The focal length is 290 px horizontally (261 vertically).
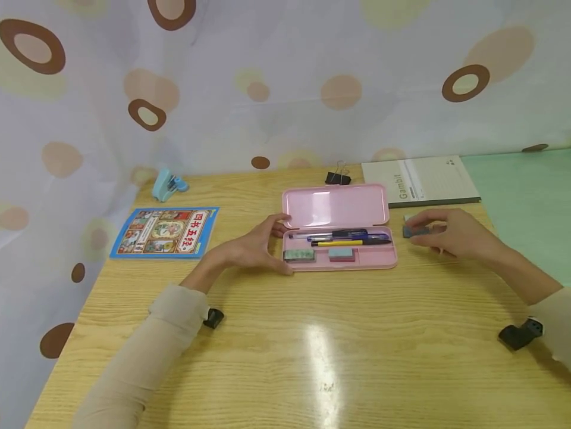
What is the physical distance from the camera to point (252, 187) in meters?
0.693

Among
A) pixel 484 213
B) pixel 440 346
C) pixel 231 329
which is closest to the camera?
pixel 440 346

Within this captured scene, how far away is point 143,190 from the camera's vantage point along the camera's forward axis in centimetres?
74.4

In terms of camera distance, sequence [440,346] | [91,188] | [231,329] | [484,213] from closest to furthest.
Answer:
[440,346] → [231,329] → [484,213] → [91,188]

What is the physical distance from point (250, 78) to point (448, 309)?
53.1 centimetres

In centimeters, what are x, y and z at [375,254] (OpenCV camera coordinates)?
(15.9, 7.7, 51.8)

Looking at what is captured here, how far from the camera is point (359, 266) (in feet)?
1.682

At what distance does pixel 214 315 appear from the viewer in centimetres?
46.0

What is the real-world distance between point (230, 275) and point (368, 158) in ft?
1.344

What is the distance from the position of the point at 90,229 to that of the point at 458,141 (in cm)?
79.9

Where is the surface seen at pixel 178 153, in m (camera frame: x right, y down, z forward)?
(-0.242, -0.154, 0.674)

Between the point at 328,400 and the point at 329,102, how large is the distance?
536 millimetres

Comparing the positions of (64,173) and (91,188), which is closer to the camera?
(64,173)

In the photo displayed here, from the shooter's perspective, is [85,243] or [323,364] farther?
[85,243]

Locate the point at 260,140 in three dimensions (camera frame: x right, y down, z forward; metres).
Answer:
(-0.054, -0.177, 0.637)

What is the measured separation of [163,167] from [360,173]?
0.460m

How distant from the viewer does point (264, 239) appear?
1.676 feet

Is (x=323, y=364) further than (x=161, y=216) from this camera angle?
No

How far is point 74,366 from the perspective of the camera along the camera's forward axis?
48.4 centimetres

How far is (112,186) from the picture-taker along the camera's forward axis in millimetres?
647

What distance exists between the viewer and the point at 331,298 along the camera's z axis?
48.6cm

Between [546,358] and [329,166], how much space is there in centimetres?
50.3

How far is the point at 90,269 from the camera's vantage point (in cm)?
63.3
